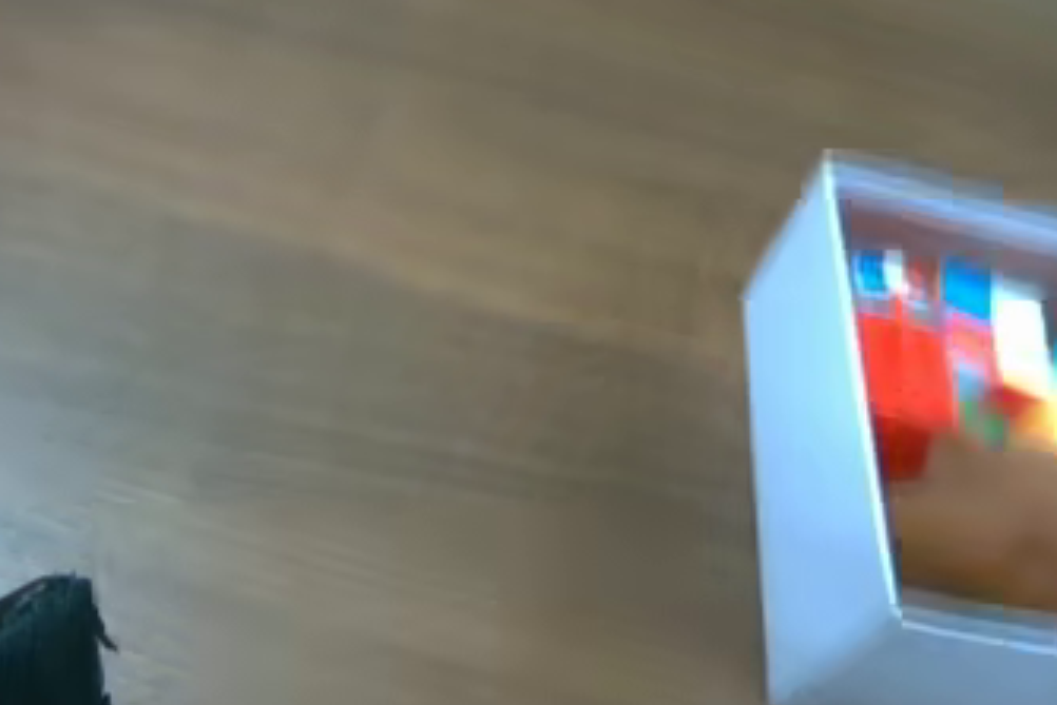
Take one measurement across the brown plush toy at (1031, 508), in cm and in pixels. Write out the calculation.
Physical size ≈ 5.2 cm
Edges: (1016, 604), (1041, 454)
Size in pixels = sqrt((1041 - 1016)^2 + (604 - 454)^2) = 152 px
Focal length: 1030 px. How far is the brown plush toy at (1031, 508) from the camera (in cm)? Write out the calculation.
Distance from the camera = focal length * physical size / size in pixels = 1030 * 5.2 / 152 = 35.2 cm
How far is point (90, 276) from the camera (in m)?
0.395
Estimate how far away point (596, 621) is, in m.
0.362
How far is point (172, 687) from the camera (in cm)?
31.2
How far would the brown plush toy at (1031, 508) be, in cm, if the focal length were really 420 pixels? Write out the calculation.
Distance from the camera = focal length * physical size / size in pixels = 420 * 5.2 / 152 = 14.4 cm
